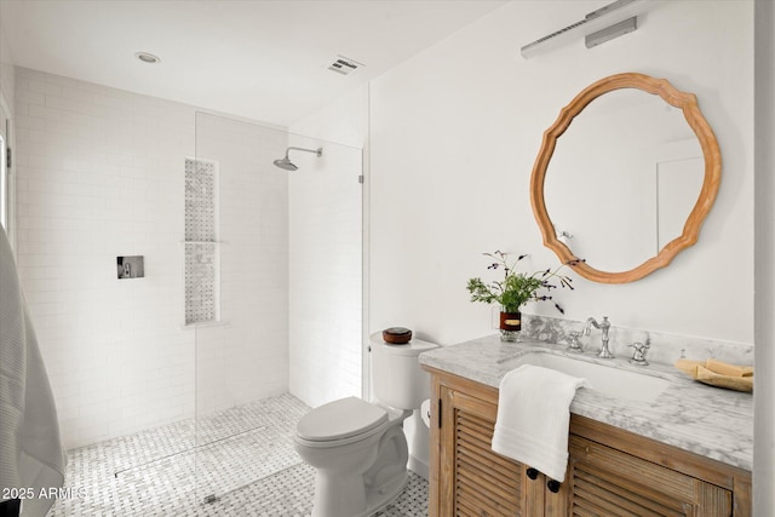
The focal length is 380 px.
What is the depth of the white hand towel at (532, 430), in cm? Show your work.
Edge pixels: (547, 367), (525, 465)
Actual span: about 29.1 cm
Span in pixels = sqrt((547 - 525)^2 + (465 - 367)^2) = 100 px
Depth = focal length * actual span / span in pixels = 380 * 29.1 / 100 = 110.6 cm
